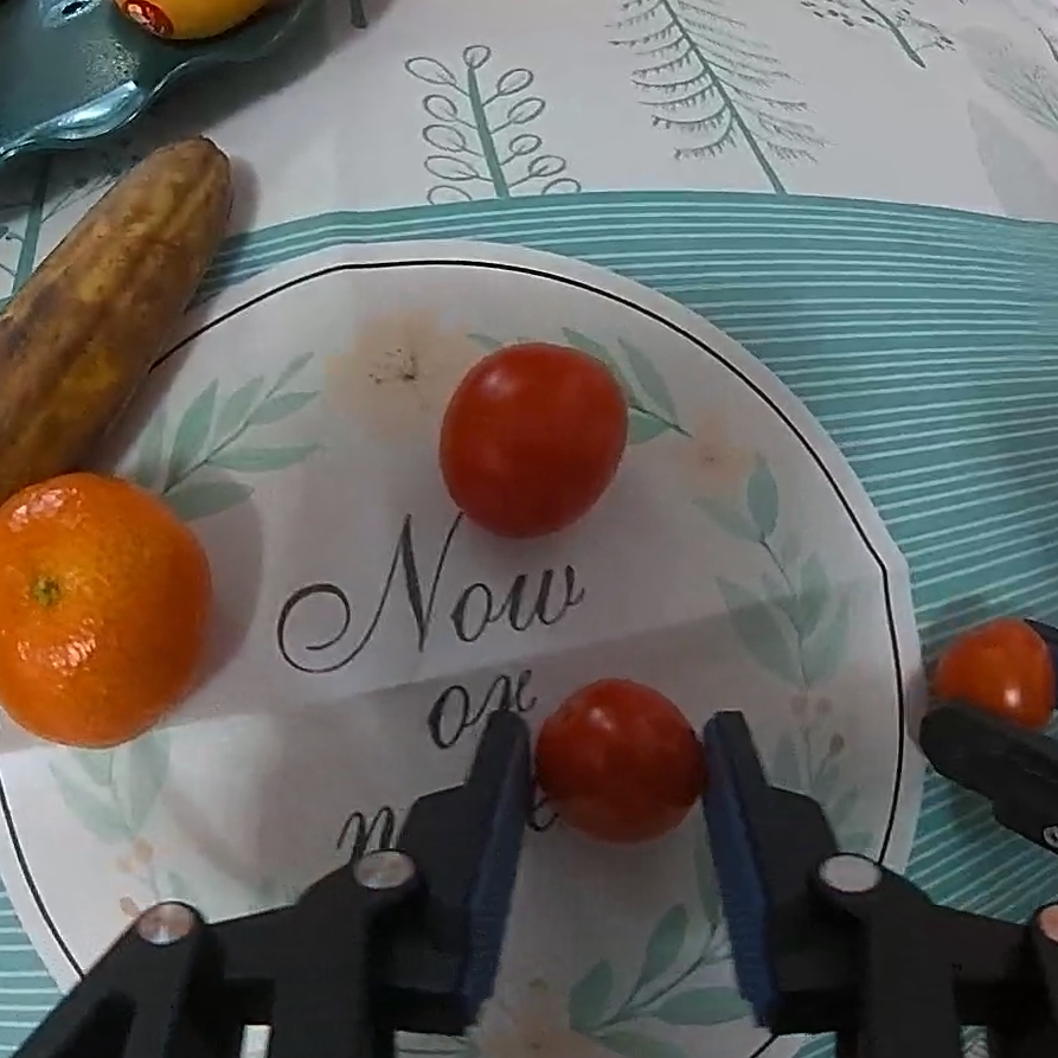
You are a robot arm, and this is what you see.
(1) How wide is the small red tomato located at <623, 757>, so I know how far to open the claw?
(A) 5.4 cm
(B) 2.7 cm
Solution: (B) 2.7 cm
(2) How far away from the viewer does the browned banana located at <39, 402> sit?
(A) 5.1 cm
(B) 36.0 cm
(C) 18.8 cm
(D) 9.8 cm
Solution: (D) 9.8 cm
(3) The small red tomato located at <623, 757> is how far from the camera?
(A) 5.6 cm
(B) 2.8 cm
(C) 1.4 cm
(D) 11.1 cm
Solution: (D) 11.1 cm
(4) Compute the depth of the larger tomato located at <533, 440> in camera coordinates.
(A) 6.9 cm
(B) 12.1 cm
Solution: (B) 12.1 cm
